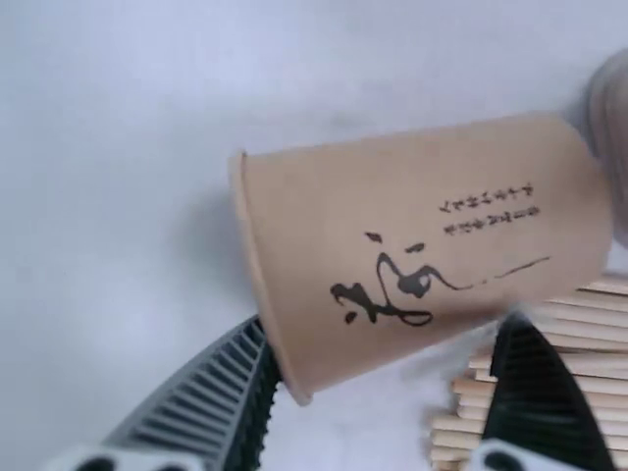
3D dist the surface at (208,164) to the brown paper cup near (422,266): 3.2 inches
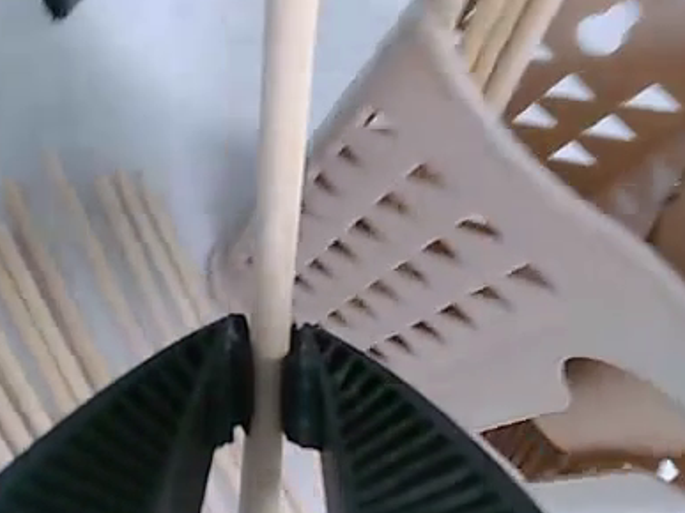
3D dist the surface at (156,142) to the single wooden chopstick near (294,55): 8.0 inches
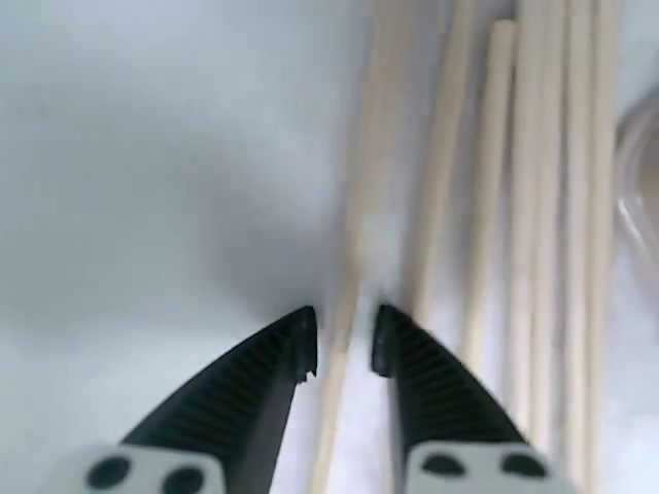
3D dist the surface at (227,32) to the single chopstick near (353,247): 2.5 inches
